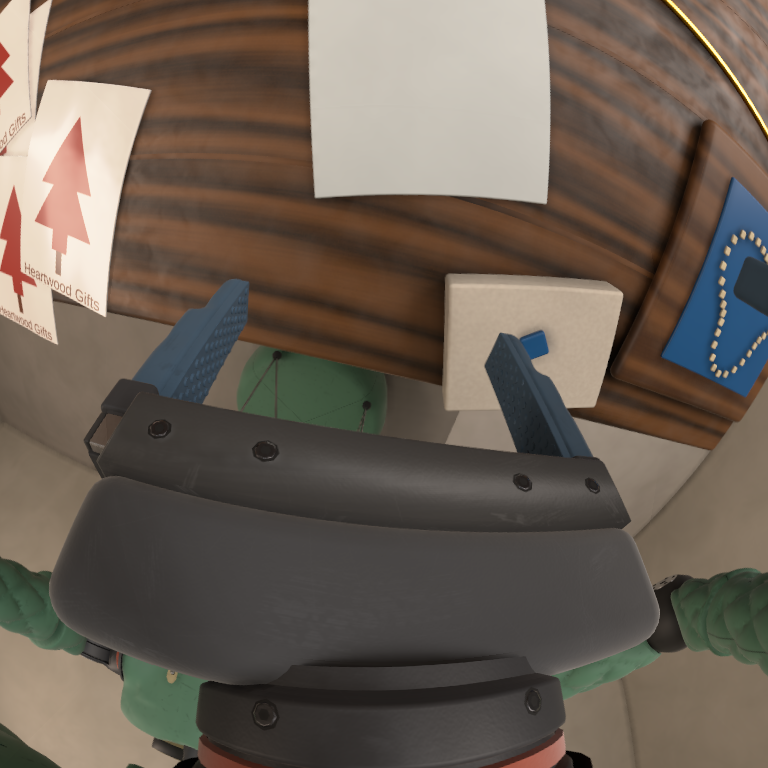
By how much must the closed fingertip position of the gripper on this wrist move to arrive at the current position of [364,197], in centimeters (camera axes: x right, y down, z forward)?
(-1.4, -14.7, 14.7)

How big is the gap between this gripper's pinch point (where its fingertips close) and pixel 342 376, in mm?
903

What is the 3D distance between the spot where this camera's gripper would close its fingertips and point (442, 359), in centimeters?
24.5

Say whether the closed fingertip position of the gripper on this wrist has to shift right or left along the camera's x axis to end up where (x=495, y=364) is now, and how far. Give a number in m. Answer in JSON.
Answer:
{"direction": "right", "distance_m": 0.054}

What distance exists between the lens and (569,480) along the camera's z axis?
0.231ft

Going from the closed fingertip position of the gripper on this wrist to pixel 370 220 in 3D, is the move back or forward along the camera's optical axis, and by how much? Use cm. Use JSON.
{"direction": "forward", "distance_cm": 15.9}

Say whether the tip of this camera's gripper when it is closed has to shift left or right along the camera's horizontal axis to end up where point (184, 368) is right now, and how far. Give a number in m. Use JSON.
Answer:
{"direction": "left", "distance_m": 0.051}

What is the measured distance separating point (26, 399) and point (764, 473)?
4418mm

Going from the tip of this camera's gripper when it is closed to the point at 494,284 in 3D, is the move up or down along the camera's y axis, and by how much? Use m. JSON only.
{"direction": "up", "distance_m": 0.063}

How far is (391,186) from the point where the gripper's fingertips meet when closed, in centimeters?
20.6

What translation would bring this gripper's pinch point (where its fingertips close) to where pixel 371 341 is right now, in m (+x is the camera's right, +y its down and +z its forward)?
(-0.010, -0.020, 0.229)

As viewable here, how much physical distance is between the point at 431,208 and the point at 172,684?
2.430 feet

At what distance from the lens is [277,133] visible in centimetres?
26.5

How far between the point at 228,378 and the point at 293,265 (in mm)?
1137

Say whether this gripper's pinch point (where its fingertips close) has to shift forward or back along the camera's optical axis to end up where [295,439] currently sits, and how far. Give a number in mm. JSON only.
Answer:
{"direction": "back", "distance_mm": 88}

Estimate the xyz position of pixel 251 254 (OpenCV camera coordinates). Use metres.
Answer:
(-0.137, -0.134, 0.333)

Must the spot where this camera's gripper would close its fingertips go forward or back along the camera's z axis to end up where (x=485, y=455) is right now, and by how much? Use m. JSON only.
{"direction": "back", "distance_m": 0.080}

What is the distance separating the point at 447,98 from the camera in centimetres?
23.7

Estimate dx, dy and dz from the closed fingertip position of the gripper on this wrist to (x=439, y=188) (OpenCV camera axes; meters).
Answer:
(0.054, -0.151, 0.135)

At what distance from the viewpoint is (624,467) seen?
1473 millimetres
